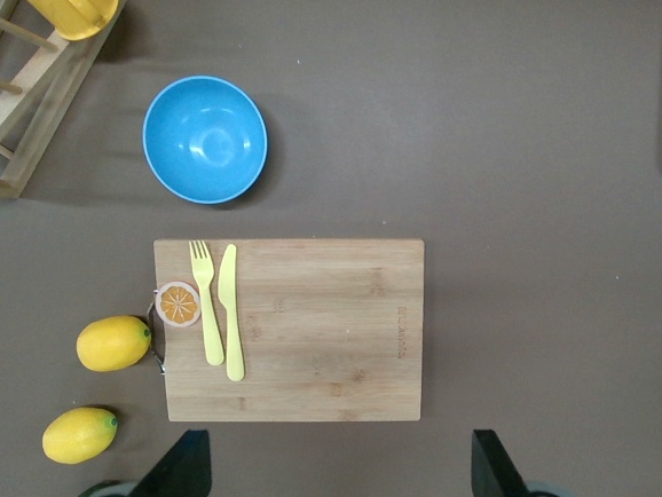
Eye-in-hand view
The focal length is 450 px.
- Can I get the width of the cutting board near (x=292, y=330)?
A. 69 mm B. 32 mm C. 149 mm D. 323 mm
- D
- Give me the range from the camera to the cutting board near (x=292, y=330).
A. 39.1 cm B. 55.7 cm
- B
